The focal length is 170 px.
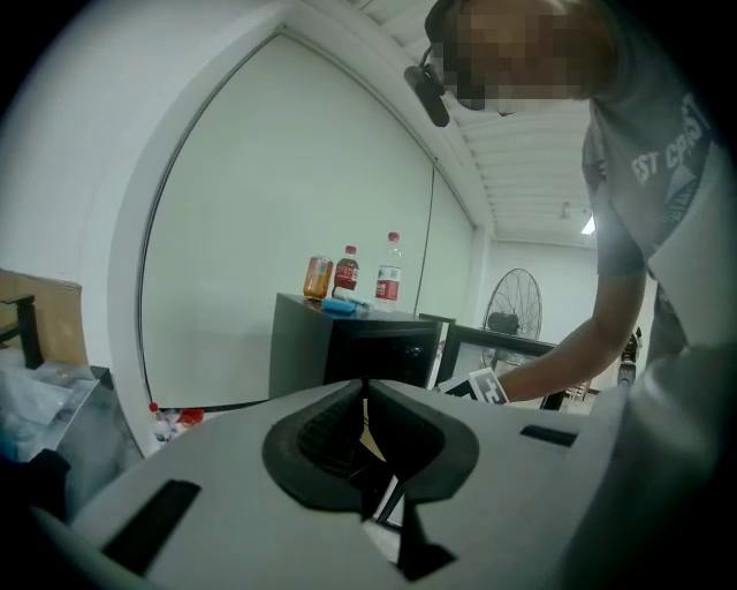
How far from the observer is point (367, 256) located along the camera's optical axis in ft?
3.605

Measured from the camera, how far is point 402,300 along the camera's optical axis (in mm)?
1415

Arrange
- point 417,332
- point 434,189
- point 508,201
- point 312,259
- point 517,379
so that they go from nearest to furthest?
1. point 517,379
2. point 417,332
3. point 312,259
4. point 434,189
5. point 508,201

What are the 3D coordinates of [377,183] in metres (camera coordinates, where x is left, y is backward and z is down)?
(-0.066, -1.084, -0.763)

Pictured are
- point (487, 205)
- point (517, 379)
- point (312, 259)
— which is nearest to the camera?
point (517, 379)

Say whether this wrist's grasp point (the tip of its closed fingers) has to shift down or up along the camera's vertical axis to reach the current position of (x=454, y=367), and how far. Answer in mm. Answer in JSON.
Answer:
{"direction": "down", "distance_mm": 143}

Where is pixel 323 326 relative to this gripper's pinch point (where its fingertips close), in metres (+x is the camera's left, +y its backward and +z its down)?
(0.076, -0.146, -0.003)

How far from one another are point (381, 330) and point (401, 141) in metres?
1.702

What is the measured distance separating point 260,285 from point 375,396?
2.503 feet

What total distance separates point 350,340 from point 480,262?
10.541ft

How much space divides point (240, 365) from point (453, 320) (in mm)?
874

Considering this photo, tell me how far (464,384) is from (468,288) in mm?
2982

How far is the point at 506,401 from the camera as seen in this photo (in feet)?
0.589

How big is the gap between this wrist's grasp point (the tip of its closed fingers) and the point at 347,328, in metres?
0.145

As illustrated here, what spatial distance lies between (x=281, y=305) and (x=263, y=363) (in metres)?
0.491

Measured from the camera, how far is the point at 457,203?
221.8 cm

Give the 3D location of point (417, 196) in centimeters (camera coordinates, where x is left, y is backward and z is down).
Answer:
(-45.9, -144.5, -89.8)

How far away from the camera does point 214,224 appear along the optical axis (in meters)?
0.516

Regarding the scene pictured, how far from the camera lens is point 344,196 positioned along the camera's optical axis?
0.922 metres

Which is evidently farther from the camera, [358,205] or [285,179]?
[358,205]

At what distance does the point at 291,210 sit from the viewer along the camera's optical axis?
731 mm

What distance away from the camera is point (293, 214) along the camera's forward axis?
0.739 metres

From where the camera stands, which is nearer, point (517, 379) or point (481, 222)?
point (517, 379)

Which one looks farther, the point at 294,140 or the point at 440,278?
the point at 440,278

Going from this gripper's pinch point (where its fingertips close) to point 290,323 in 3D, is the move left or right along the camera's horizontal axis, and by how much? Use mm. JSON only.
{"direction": "left", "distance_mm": 180}

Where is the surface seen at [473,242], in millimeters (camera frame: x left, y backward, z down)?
(-1958, -2841, -944)

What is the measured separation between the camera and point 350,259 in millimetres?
450
